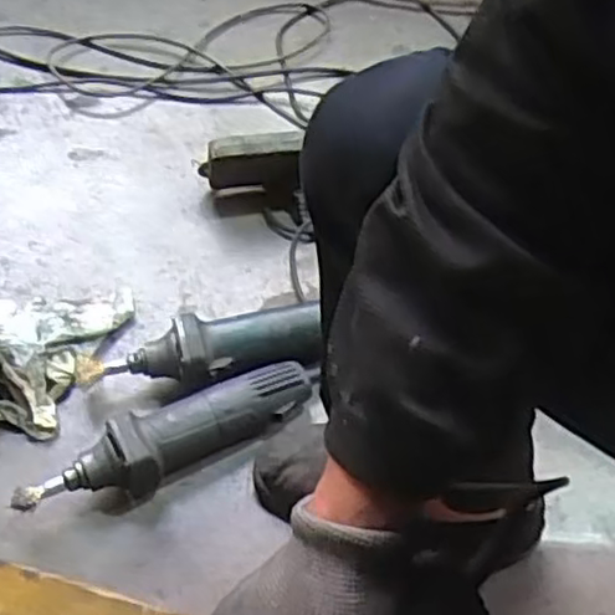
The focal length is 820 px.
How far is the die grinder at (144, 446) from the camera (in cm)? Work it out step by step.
Edges: (19, 511), (301, 365)
Physical size ≈ 30.6 cm
Size in the image = √((301 − 19)² + (511 − 365)²) = 318 px
Distance = focal length × physical size ÷ size in the image = 820 × 30.6 ÷ 318 = 78.9 cm
